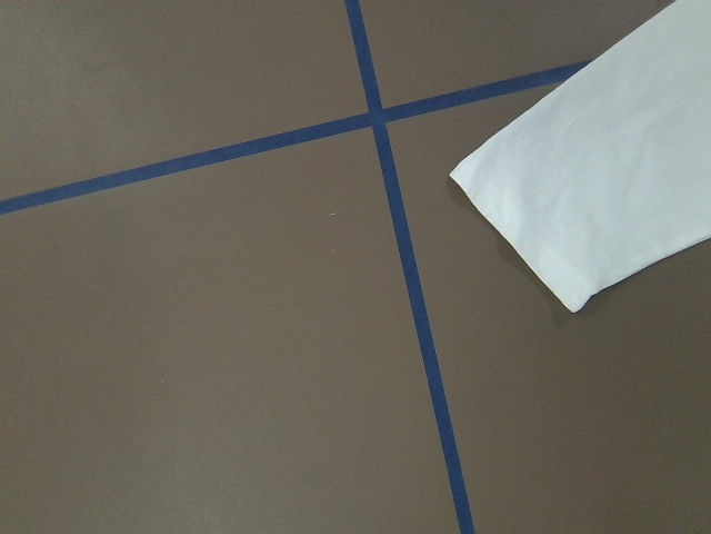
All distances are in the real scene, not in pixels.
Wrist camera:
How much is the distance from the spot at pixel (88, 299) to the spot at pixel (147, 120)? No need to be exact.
5 inches
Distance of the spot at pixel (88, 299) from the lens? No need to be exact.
15 inches
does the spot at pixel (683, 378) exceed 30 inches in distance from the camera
no
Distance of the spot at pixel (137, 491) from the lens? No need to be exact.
15 inches
